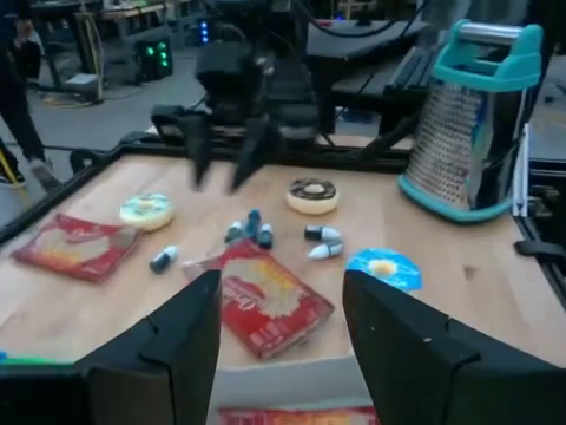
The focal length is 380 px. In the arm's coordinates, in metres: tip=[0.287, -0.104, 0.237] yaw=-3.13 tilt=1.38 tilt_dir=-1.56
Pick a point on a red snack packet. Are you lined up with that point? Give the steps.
Red snack packet: pixel (275, 311)
Spot straight below the gripper: below the picture
Gap right in the picture ≈ 0.023 m
Gap up in the picture ≈ 0.215 m
Picture right, in the arm's axes = (cos(yaw), sin(yaw)) = (cos(-3.13), sin(-3.13)) = (-1.000, -0.012)
Picture up, in the arm's axes = (-sin(yaw), cos(yaw)) = (0.012, -1.000)
Move = gap right × picture right + gap up × picture up = 0.023 × (-1.000, -0.012) + 0.215 × (0.012, -1.000) = (-0.020, -0.215) m
New position = tip + move = (0.287, -0.104) + (-0.020, -0.215) = (0.267, -0.319) m
Length of the move = √((-0.020)² + (-0.215)²) = 0.216 m
Lined up (within 0.02 m)? 0.216 ≥ 0.02, so no
